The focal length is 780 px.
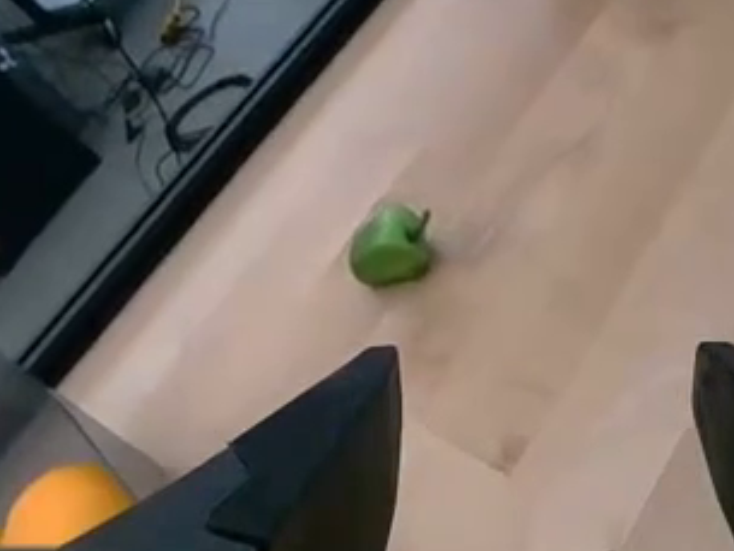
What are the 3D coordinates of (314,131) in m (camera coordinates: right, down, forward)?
(-0.028, -0.082, 0.446)

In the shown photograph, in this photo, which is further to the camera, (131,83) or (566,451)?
(131,83)

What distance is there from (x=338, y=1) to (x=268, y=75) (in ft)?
0.217

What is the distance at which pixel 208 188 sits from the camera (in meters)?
0.463

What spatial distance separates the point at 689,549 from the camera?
22.4 centimetres

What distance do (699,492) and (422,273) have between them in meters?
0.151

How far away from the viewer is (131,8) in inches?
122.04

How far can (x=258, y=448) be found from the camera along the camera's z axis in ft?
0.246

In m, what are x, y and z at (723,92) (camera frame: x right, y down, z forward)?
(0.152, -0.078, 0.314)

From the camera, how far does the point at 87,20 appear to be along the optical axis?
9.461ft

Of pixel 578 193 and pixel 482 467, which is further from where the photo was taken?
pixel 578 193

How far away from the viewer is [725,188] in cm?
28.7

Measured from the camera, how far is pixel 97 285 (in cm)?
44.0

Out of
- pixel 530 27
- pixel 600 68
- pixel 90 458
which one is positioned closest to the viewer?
pixel 90 458

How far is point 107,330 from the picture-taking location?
1.414ft

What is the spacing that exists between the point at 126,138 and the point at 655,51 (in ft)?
7.769

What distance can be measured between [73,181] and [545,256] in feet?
8.087

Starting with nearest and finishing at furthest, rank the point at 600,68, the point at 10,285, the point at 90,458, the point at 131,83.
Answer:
the point at 90,458 < the point at 600,68 < the point at 10,285 < the point at 131,83

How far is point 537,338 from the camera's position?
0.293 meters

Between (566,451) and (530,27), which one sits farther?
(530,27)

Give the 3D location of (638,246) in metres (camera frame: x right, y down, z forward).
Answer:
(0.106, -0.011, 0.293)

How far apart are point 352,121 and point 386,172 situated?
0.054 meters

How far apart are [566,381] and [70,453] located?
0.201 metres
